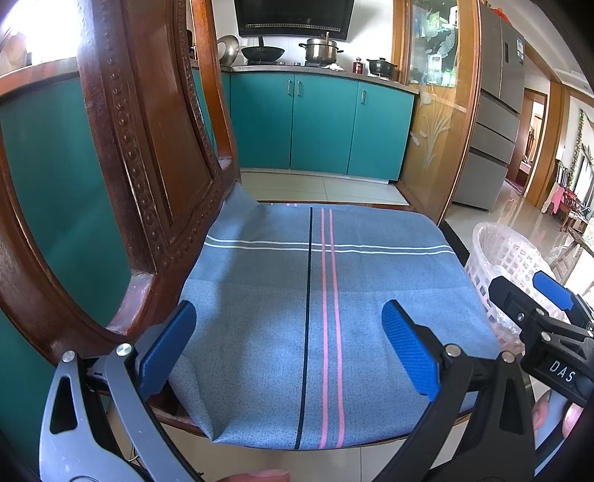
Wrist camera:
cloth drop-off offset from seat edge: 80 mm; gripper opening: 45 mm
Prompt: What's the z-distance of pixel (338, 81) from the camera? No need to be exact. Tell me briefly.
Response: Estimated at 46 inches.

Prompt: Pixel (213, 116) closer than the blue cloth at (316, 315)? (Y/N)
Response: N

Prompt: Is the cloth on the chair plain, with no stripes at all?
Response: No

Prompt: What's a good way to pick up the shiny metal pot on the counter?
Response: Hold both side handles and keep it level

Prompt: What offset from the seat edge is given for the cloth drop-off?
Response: The cloth drop-off offset from the seat edge is 80 mm.

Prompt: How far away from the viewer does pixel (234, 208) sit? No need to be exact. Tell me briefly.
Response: It's roughly 15 inches from the lens.

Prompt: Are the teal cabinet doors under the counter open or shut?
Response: Shut

